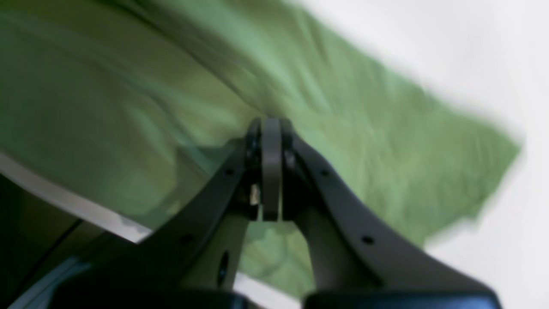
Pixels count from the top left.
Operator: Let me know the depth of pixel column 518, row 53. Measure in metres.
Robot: 0.23 m
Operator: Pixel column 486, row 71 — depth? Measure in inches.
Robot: 9 in
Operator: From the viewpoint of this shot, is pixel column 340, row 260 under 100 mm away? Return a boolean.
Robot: True
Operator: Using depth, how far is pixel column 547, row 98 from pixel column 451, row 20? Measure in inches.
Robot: 6 in
